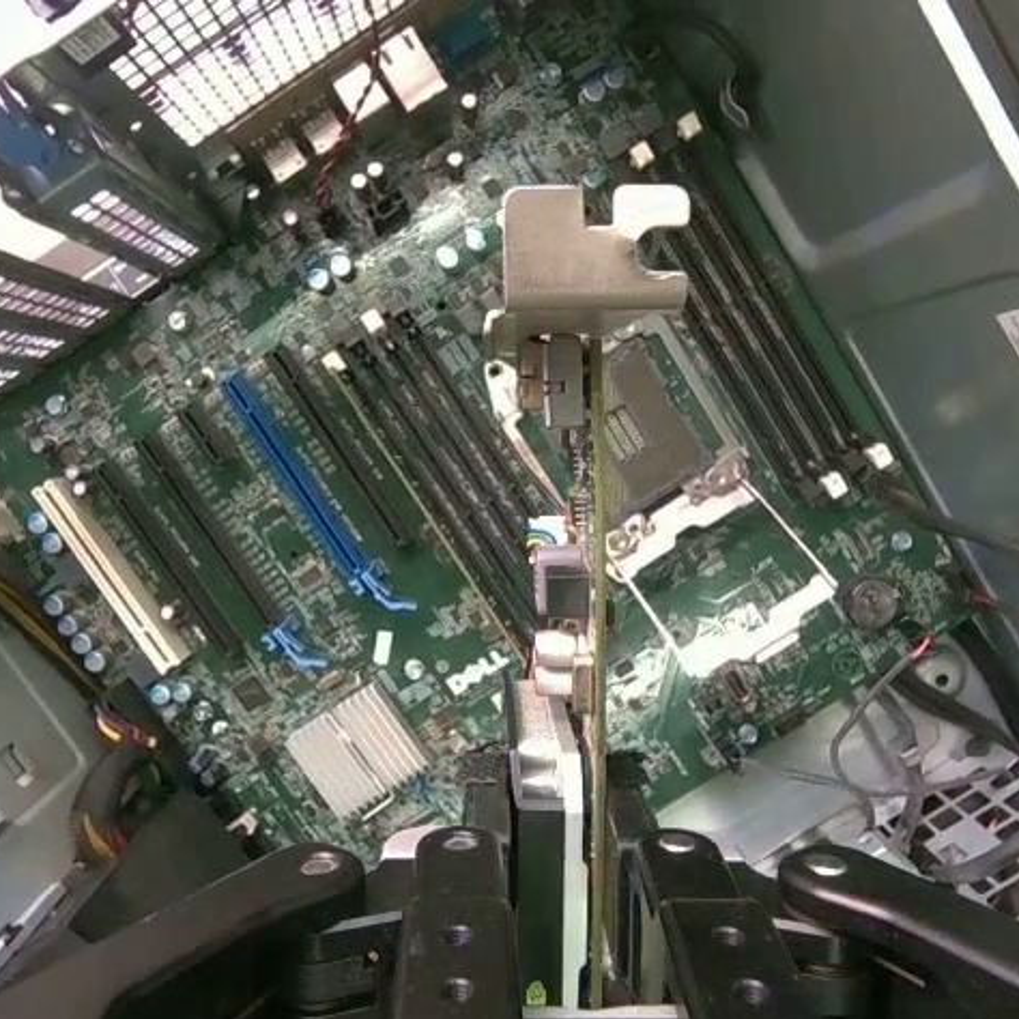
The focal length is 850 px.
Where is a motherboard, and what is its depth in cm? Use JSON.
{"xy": [282, 484], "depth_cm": 33.3}
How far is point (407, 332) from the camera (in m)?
0.320
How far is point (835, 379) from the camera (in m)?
0.335
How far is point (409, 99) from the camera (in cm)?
29.0
